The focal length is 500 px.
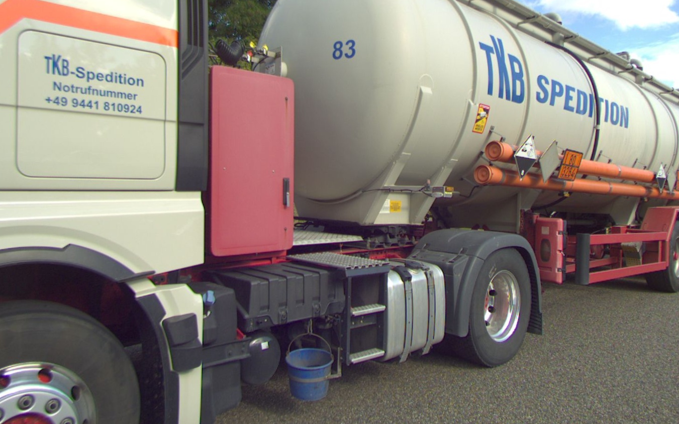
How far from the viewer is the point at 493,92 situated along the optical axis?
4449 millimetres

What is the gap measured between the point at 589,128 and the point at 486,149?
2129 mm

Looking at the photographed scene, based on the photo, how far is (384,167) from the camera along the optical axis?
4.08m

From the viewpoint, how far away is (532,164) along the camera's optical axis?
454 cm

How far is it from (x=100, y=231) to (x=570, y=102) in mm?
5020

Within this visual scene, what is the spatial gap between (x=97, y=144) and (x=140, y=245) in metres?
1.91

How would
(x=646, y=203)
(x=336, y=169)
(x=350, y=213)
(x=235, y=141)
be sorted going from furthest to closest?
(x=646, y=203)
(x=350, y=213)
(x=336, y=169)
(x=235, y=141)

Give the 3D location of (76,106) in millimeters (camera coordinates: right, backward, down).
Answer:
(-1102, -2035, -425)

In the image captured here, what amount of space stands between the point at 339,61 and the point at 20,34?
238cm

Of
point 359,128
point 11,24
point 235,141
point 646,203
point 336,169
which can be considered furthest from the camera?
point 646,203

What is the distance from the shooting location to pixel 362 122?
385cm

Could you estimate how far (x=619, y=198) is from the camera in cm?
775

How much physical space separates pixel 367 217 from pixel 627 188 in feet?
13.3

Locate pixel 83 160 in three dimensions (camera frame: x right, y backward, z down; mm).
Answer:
(-1080, -2066, -210)

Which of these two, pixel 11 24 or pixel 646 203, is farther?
pixel 646 203

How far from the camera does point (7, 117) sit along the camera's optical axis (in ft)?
6.14

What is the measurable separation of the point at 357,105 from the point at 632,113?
4.61 meters

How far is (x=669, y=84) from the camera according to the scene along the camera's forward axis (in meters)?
8.97

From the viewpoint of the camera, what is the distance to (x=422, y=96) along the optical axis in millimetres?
3843

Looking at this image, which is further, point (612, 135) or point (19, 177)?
point (612, 135)

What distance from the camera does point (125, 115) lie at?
7.16 ft

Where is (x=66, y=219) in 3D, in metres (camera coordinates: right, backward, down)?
(-1.12, -2.01, 0.03)

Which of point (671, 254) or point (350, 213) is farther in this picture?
point (671, 254)
